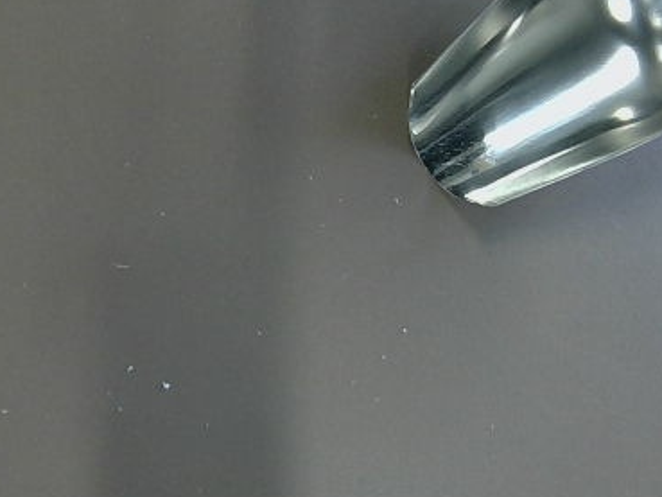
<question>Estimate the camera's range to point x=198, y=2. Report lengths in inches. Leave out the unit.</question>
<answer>16.1</answer>
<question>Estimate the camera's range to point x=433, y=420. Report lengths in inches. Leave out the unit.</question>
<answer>15.7</answer>
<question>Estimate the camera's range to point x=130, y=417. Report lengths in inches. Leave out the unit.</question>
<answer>16.0</answer>
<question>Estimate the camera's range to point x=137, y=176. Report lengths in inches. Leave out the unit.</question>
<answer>16.1</answer>
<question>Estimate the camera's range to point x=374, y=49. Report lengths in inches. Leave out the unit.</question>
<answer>15.9</answer>
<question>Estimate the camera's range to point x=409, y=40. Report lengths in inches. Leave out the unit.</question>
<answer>15.9</answer>
